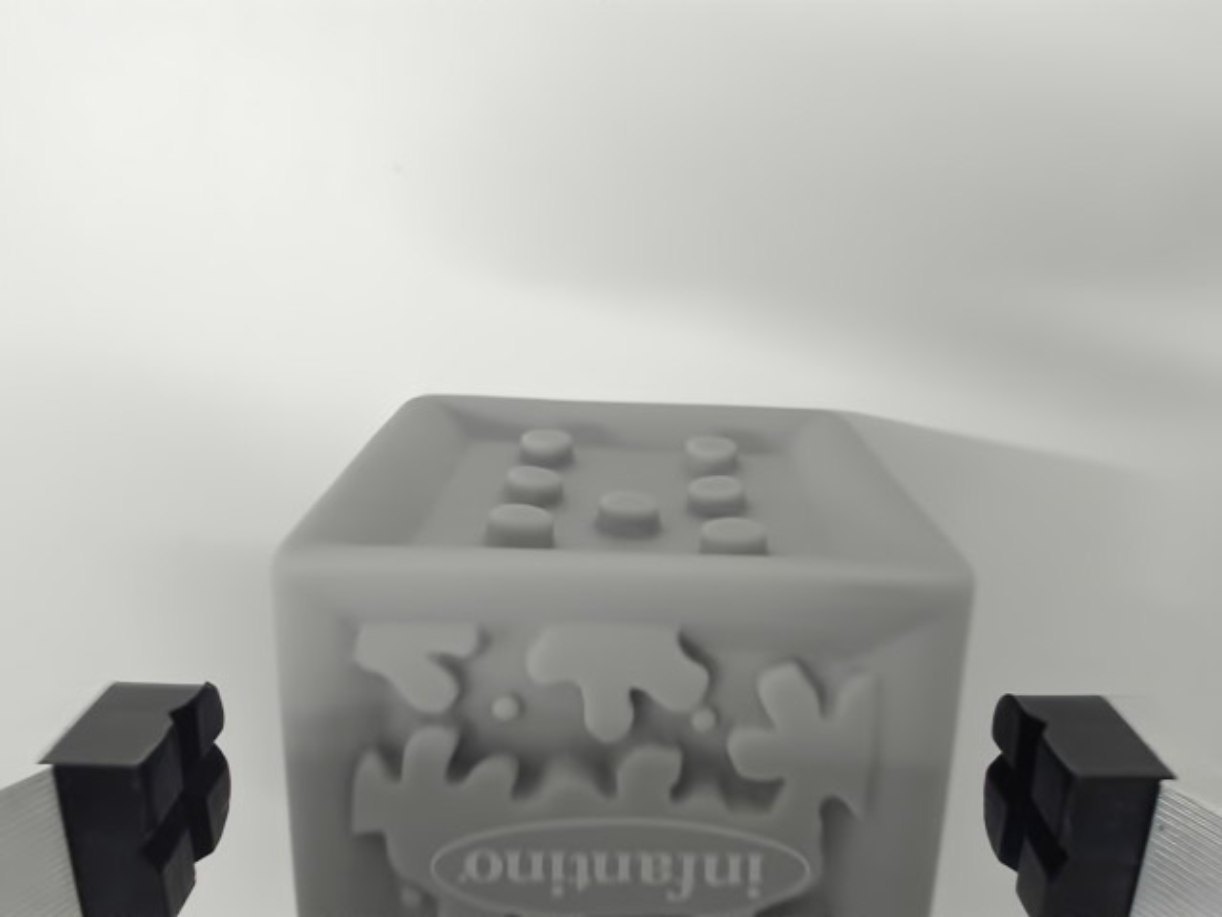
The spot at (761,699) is 4.9 centimetres above the table.
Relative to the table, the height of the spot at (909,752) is 4.9 centimetres.
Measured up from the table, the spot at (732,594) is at 4.9 centimetres.
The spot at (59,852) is 4.6 centimetres above the table.
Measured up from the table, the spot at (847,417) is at 0.0 centimetres.
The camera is 11.8 centimetres above the table.
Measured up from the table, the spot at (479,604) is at 4.9 centimetres.
